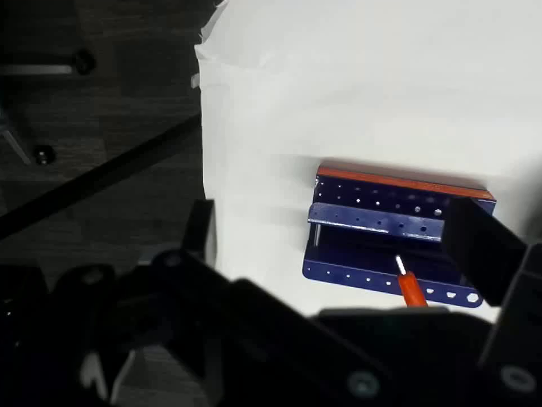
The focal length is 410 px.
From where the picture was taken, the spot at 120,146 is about 5.1ft away.
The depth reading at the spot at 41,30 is 4.8ft.
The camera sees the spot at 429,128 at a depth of 1.5ft.
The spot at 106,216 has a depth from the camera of 5.7ft.
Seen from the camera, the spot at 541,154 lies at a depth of 1.5ft.
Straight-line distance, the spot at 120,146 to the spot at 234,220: 3.8ft.
